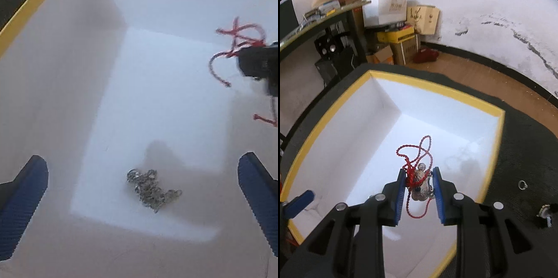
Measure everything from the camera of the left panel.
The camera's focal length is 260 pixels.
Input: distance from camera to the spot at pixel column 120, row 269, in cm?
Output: I'd say 18.6 centimeters.
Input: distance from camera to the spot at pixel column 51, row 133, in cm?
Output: I'd say 23.1 centimeters.
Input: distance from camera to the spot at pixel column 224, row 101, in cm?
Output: I'd say 26.3 centimeters.
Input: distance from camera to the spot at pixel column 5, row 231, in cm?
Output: I'd say 7.4 centimeters.
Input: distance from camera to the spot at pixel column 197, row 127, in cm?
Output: I'd say 24.8 centimeters.
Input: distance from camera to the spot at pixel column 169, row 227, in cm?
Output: I'd say 20.4 centimeters.
